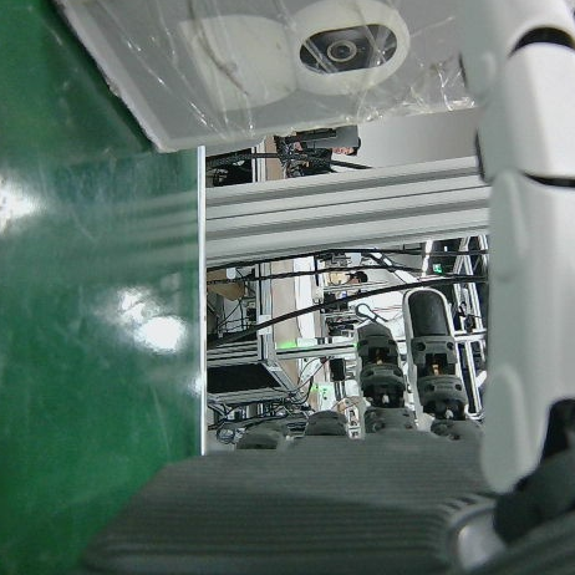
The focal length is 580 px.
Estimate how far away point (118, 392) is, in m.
0.195
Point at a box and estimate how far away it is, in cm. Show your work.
Location: (289, 51)
Edge pixels: (97, 64), (449, 64)
Span in pixels = 449 - 97 = 352 px
Physical span: about 12.8 cm
Distance = focal length * physical span / span in pixels = 580 * 12.8 / 352 = 21.1 cm
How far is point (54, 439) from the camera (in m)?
0.151
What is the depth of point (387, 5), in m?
0.190
